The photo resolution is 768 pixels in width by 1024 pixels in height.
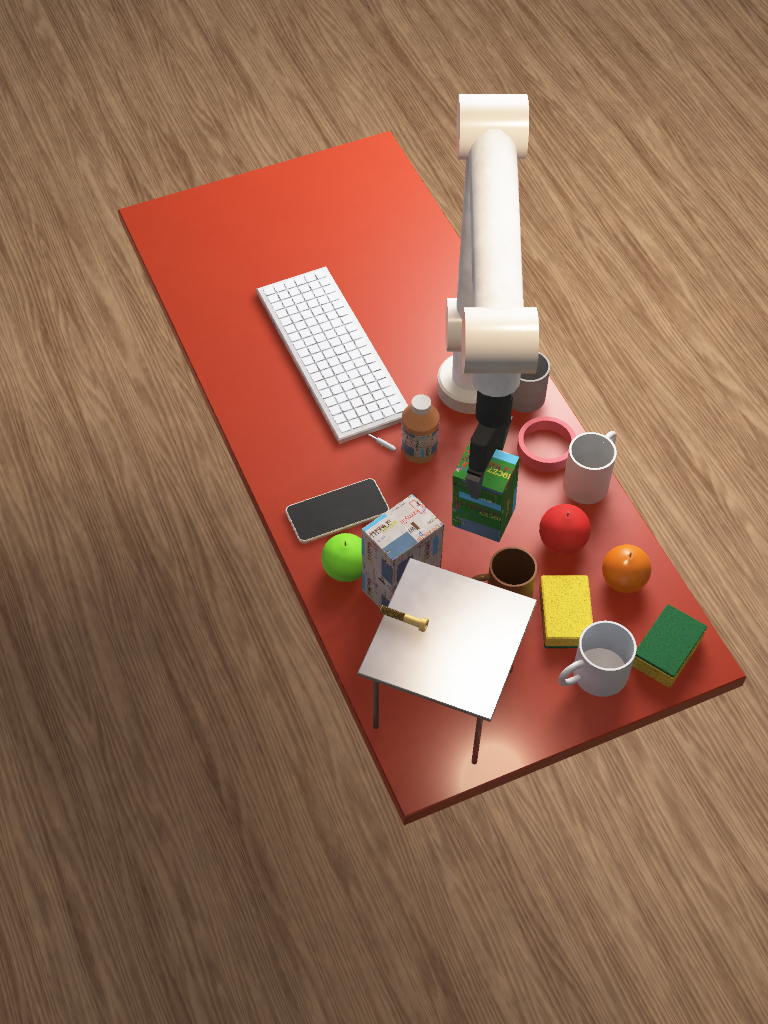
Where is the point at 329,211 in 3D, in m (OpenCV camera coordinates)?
(-0.098, -0.541, 2.585)

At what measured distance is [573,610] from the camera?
2.078 metres

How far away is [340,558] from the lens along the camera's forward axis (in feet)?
6.856

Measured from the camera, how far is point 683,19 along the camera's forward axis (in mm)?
4174

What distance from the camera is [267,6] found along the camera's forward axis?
419.8cm

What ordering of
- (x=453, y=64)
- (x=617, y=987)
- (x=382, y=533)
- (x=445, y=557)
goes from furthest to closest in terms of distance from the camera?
(x=453, y=64) → (x=617, y=987) → (x=445, y=557) → (x=382, y=533)

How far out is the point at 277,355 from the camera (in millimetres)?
2391

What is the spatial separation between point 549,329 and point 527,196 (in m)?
0.464

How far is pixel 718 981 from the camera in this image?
2.595 meters

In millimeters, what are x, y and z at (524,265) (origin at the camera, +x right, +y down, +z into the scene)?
(353, -619, 3609)

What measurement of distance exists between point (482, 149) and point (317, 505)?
0.618m

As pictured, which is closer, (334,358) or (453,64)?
(334,358)

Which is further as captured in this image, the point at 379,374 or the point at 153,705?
the point at 153,705

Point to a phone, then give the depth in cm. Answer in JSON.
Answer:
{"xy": [336, 510], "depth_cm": 220.3}

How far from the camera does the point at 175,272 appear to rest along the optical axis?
8.194 ft

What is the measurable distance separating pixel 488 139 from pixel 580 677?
0.748 metres

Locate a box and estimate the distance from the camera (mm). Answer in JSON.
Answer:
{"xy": [398, 546], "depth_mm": 1980}

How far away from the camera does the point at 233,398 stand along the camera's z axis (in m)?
2.338

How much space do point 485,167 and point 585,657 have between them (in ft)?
2.212
